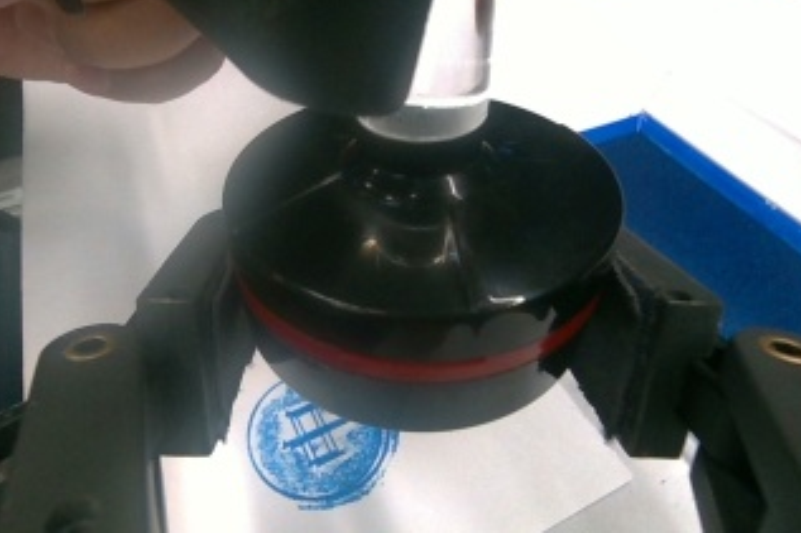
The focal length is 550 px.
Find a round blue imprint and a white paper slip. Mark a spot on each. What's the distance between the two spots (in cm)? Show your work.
Round blue imprint: pixel (312, 440), depth ≈ 15.9 cm
White paper slip: pixel (529, 468), depth ≈ 15.2 cm
Difference across the image ≈ 6.1 cm
Depth difference = 15.9 − 15.2 = 0.7 cm
Straight-line distance = √(difference across the image² + depth difference²) = √(6.1² + 0.7²) = 6.1 cm
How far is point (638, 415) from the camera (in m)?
0.07
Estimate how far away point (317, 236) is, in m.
0.07
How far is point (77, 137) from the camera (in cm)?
26.4
